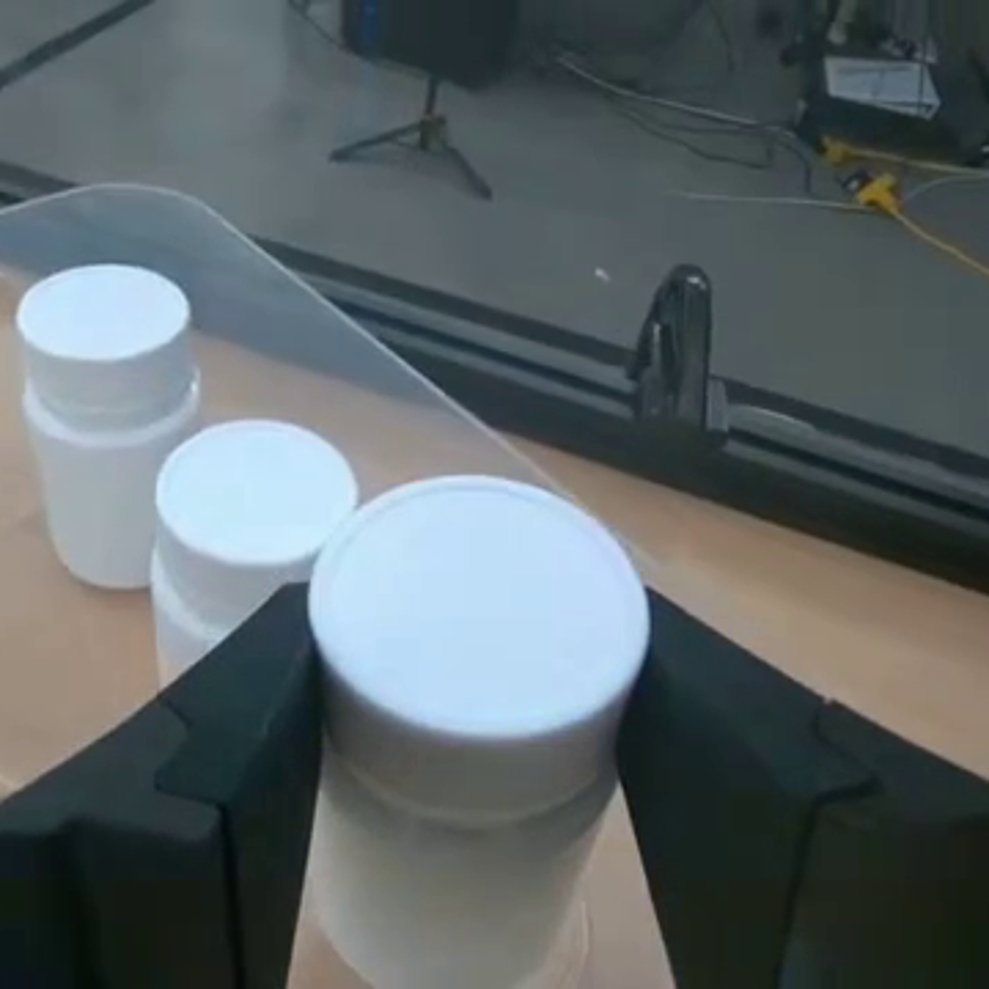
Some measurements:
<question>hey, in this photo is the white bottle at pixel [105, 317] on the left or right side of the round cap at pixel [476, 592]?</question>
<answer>Left.</answer>
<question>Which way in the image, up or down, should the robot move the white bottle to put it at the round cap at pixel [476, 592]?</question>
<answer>Down.</answer>
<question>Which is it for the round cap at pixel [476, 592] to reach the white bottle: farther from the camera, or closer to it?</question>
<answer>Farther.</answer>
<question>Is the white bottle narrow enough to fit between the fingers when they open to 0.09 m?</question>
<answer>Yes.</answer>
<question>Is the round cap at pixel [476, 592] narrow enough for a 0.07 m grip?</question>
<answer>Yes.</answer>
